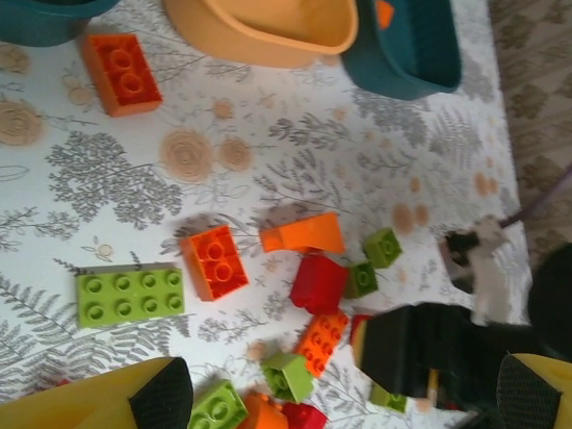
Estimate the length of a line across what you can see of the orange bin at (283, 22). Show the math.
Physical span ≈ 15.7 cm
Edge pixels: (173, 21), (357, 21)
Apparent span = 357 − 173 = 184 px
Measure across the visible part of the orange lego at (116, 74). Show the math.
Physical span ≈ 3.5 cm
Edge pixels: (95, 83), (146, 62)
Apparent span = √((146 − 95)² + (83 − 62)²) = 55 px
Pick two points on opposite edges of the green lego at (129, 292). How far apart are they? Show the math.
Physical span ≈ 3.1 cm
Edge pixels: (128, 272), (132, 321)
Apparent span = √((132 − 128)² + (321 − 272)²) = 49 px
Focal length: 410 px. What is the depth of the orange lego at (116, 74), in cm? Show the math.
Depth = focal length × physical span / apparent span = 410 × 3.5 / 55 = 26.1 cm
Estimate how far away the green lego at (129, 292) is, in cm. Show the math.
Depth = focal length × physical span / apparent span = 410 × 3.1 / 49 = 25.9 cm
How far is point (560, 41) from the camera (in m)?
0.724
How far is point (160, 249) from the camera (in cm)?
28.4
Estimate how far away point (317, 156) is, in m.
0.400
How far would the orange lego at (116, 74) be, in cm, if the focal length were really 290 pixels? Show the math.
Depth = focal length × physical span / apparent span = 290 × 3.5 / 55 = 18.5 cm
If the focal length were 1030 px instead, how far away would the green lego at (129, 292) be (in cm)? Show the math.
Depth = focal length × physical span / apparent span = 1030 × 3.1 / 49 = 65.2 cm
